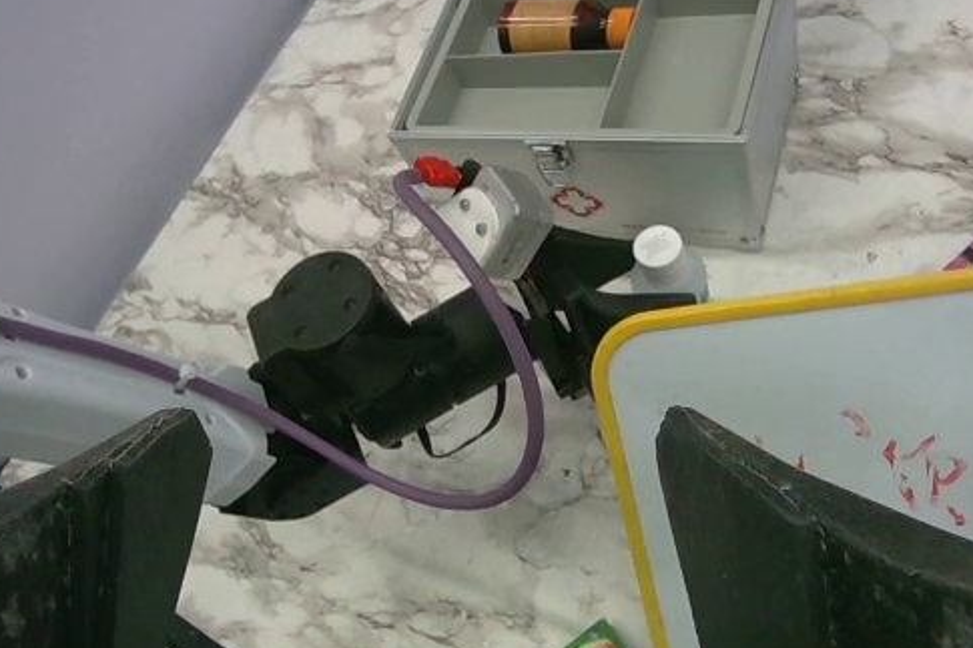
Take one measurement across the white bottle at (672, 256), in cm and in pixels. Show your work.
Actual span ≈ 3.5 cm
Edge pixels: (667, 290), (677, 231)
Span in the image = √((677 − 667)² + (290 − 231)²) = 60 px
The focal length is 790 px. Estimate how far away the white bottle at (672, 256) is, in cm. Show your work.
Distance = focal length × actual span / span in the image = 790 × 3.5 / 60 = 46.1 cm
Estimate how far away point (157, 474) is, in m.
0.12
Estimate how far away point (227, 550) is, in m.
0.60
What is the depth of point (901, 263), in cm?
50.2
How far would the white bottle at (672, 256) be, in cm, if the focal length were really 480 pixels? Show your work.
Distance = focal length × actual span / span in the image = 480 × 3.5 / 60 = 28.0 cm
